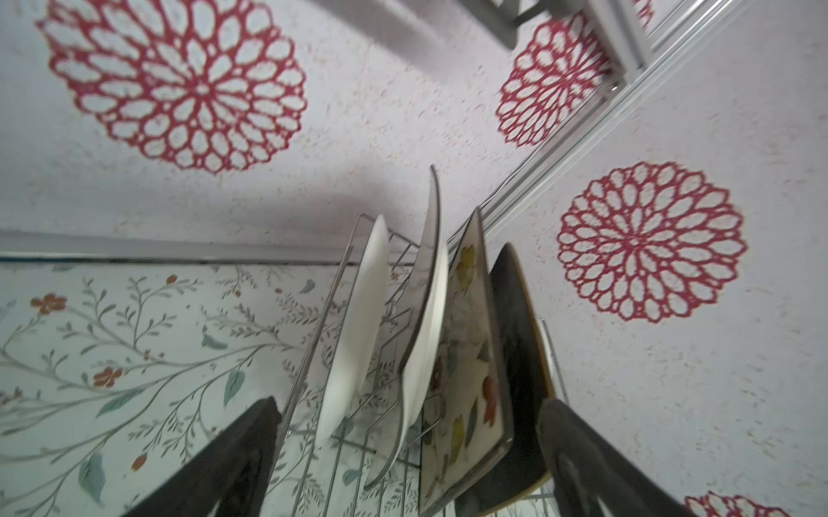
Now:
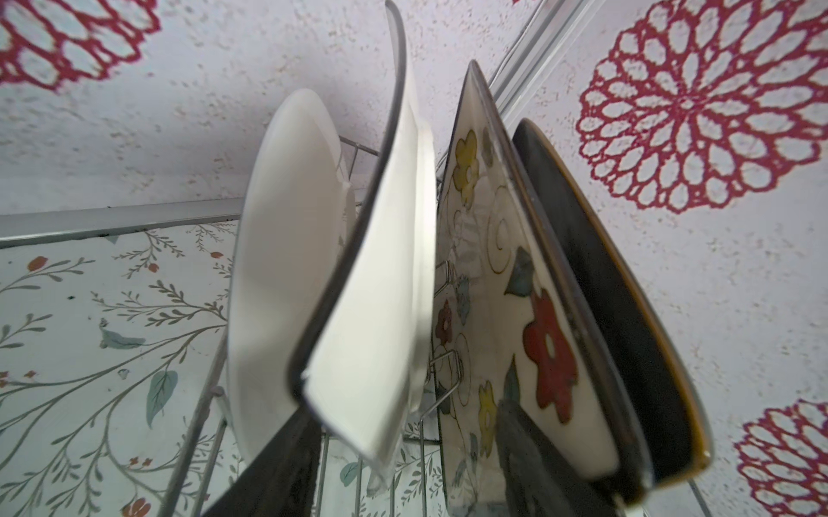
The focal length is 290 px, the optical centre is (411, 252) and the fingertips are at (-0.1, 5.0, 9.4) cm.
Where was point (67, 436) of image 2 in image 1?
[178, 402]
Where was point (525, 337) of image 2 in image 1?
[482, 385]
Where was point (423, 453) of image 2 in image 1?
[405, 476]
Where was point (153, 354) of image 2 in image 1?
[232, 357]
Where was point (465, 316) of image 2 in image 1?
[451, 370]
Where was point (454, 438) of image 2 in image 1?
[430, 464]
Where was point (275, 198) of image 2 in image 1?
[363, 286]
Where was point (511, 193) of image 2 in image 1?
[485, 305]
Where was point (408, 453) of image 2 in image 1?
[393, 473]
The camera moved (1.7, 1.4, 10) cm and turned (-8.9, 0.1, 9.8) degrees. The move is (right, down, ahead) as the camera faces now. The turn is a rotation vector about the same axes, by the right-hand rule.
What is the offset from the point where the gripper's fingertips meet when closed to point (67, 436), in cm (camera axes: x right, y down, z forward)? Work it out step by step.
Match in image 1: (178, 402)
Lens distortion: small
With the camera's turn undone = (178, 402) rotated by (8.9, -0.1, -9.8) degrees = (217, 383)
Parallax in x = 217 - 67 = 150 px
Pixels from centre = 217 - 411 = -194 px
Depth = (focal length * move right - pixels from centre * move ahead) / parallax = (290 * 1.7 - (-194) * 10) / 150 = (493 - (-1940)) / 150 = 2433 / 150 = 16.2 cm
Right of the camera: about -19.2 cm
Down from the camera: about 9.7 cm
From the fingertips = (right, down, depth) - fingertips = (-19.2, 9.7, 16.2) - (-0.1, 5.0, 9.4) = (-19.1, 4.7, 6.8) cm
Would the fingertips close on that exact spot? no
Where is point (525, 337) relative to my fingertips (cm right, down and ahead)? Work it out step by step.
Match in image 1: (482, 385)
Lens distortion: small
With the camera's turn undone = (482, 385) rotated by (8.9, -0.1, -9.8) degrees = (494, 321)
Parallax in x = 494 - 525 = -31 px
Pixels from centre = 494 - 411 = 83 px
Depth = (focal length * move right - pixels from centre * move ahead) / parallax = (290 * 1.7 - 83 * 10) / (-31) = (493 - 830) / (-31) = -337 / (-31) = 10.9 cm
Right of the camera: about 4.3 cm
Down from the camera: about 3.0 cm
From the fingertips = (right, down, depth) - fingertips = (4.3, 3.0, 10.9) - (-0.1, 5.0, 9.4) = (4.4, -2.0, 1.5) cm
Would the fingertips close on that exact spot? no
